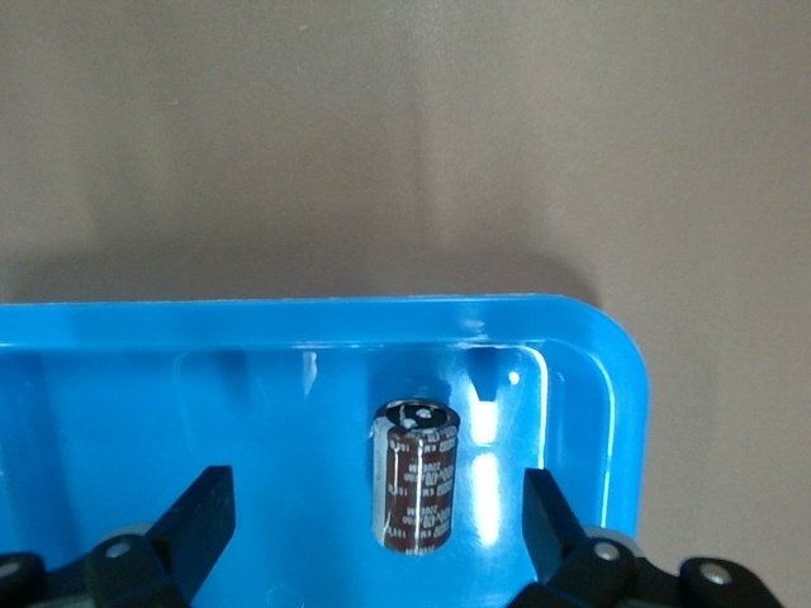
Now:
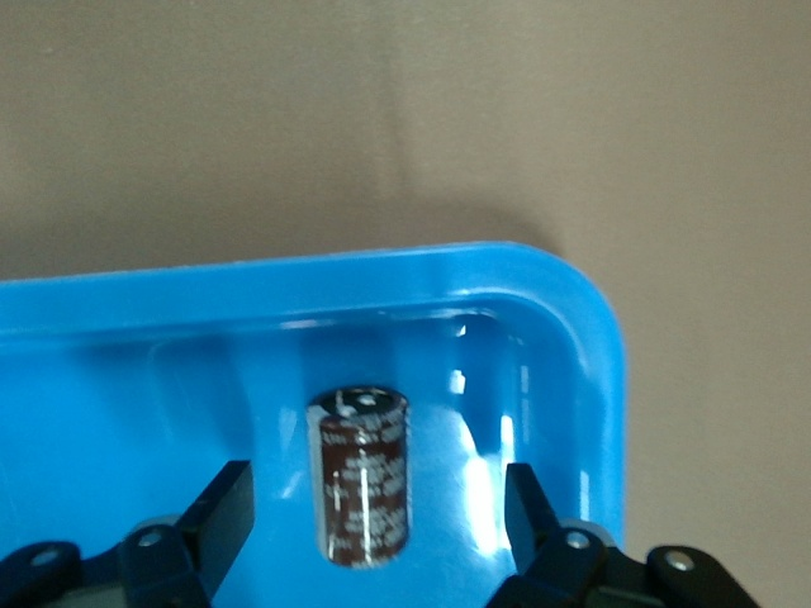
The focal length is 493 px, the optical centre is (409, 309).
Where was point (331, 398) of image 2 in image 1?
[394, 410]
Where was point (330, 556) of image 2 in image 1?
[383, 542]
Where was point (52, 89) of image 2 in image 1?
[174, 138]
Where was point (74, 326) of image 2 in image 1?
[195, 344]
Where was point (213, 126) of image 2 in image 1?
[306, 174]
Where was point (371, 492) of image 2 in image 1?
[426, 491]
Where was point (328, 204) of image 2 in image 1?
[399, 244]
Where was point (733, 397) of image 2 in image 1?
[741, 427]
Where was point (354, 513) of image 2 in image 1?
[411, 509]
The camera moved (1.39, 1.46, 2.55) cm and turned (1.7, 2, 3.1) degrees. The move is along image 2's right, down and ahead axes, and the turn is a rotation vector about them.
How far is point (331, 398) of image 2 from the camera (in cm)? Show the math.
Same point in image 1: (394, 410)
Lens distortion: small
Without the rotation = (394, 410) rotated by (-1.7, -2, -3.1) degrees = (383, 427)
Parallax in x = 383 - 331 = 52 px
Pixels from centre = 383 - 409 = -26 px
Depth = (focal length * move right - pixels from centre * move ahead) / parallax = (493 * 1.39 - (-26) * 2.55) / 52 = (685.27 - (-66.3)) / 52 = 751.57 / 52 = 14.5 cm
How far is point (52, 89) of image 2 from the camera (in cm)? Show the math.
Same point in image 1: (174, 138)
Lens distortion: small
Without the rotation = (174, 138) rotated by (-1.7, -2, -3.1) degrees = (146, 165)
Parallax in x = 146 - 52 = 94 px
Pixels from centre = 146 - 409 = -263 px
Depth = (focal length * move right - pixels from centre * move ahead) / parallax = (493 * 1.39 - (-263) * 2.55) / 94 = (685.27 - (-670.65)) / 94 = 1355.92 / 94 = 14.4 cm
